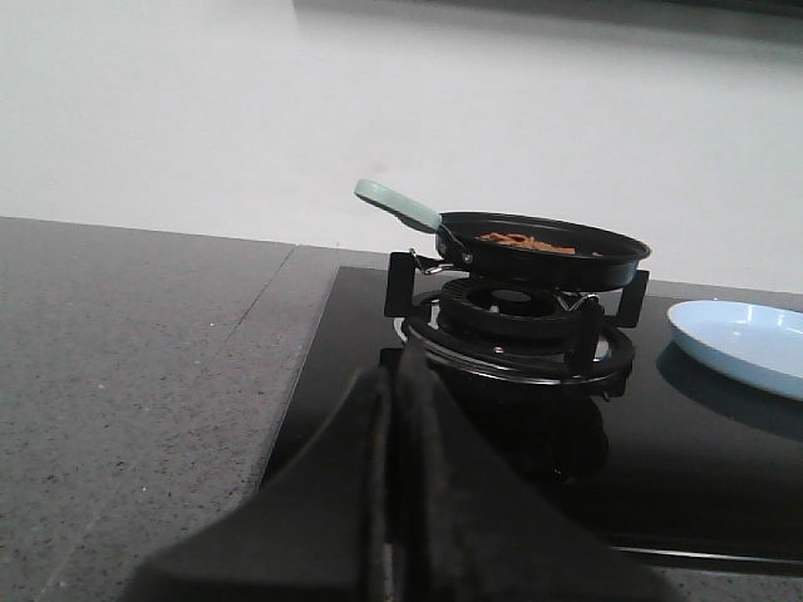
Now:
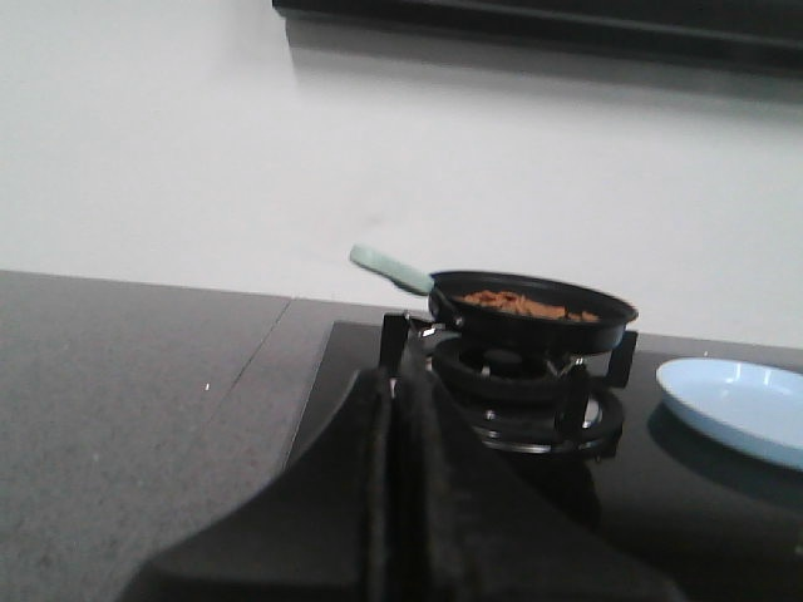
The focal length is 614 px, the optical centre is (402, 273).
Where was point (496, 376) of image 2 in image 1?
[505, 314]
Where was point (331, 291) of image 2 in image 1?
[336, 239]
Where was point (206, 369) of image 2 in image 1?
[210, 309]
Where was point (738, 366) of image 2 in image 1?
[749, 309]
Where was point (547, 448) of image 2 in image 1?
[556, 381]
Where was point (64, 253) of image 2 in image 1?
[65, 200]
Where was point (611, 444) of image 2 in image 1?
[620, 381]
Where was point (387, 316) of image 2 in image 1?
[393, 255]
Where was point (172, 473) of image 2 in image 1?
[178, 401]
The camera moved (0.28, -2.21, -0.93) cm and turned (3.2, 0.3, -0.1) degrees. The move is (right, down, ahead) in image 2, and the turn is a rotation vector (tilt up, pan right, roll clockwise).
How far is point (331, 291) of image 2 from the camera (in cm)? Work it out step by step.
Same point in image 1: (336, 239)
Lens distortion: small
Corrected for the turn = (336, 239) rotated by (-3.2, -0.3, 0.1) degrees = (333, 273)
Parallax in y = 273 - 291 = -18 px
Pixels from centre = 273 - 273 = 0 px
Depth = (focal length * move down - pixels from centre * move ahead) / parallax = (614 * (-2.21) - 0 * (-0.93)) / (-18) = (-1356.94 - 0) / (-18) = -1356.94 / (-18) = 75.4 cm
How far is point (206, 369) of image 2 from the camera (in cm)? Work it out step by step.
Same point in image 1: (210, 309)
Lens distortion: small
Corrected for the turn = (210, 309) rotated by (-3.2, -0.3, 0.1) degrees = (205, 343)
Parallax in y = 343 - 369 = -26 px
Pixels from centre = 343 - 273 = 70 px
Depth = (focal length * move down - pixels from centre * move ahead) / parallax = (614 * (-2.21) - 70 * (-0.93)) / (-26) = (-1356.94 - (-65.1)) / (-26) = -1291.84 / (-26) = 49.7 cm
